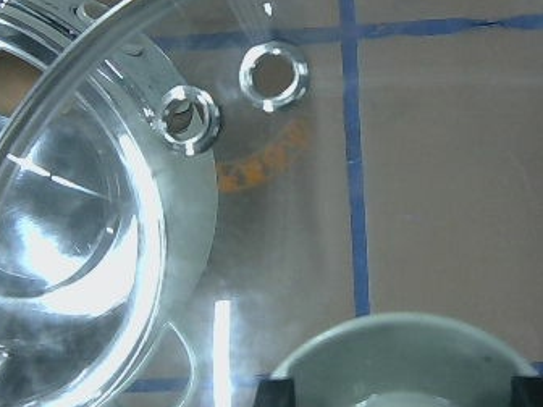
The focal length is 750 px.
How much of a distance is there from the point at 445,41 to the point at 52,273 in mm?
265

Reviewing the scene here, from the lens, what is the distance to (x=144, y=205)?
36.7 centimetres

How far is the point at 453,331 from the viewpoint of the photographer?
158 mm

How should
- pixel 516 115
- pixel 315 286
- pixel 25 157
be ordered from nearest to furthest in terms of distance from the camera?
pixel 25 157 → pixel 516 115 → pixel 315 286

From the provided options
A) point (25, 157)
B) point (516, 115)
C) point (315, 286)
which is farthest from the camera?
point (315, 286)

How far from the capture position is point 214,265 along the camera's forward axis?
453 mm

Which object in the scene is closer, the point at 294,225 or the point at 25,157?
the point at 25,157

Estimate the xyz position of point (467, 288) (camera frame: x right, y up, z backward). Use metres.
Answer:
(0.132, -0.057, -0.502)

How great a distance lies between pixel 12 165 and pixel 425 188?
318mm

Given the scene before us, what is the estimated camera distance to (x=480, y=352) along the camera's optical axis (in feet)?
0.509

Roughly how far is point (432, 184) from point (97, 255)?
0.219 metres

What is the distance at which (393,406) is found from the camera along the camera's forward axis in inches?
5.76

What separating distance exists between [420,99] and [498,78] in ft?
0.167

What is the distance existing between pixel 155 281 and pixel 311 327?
5.86 inches

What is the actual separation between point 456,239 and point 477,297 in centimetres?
4.4

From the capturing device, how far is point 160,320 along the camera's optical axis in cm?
39.8

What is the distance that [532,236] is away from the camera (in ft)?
1.599

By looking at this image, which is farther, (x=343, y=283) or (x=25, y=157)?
(x=343, y=283)

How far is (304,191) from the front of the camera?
492 mm

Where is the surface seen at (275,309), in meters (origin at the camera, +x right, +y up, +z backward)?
(0.003, -0.067, -0.484)

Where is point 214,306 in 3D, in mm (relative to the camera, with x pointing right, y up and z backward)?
(-30, -54, -409)

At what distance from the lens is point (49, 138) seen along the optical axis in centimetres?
22.1
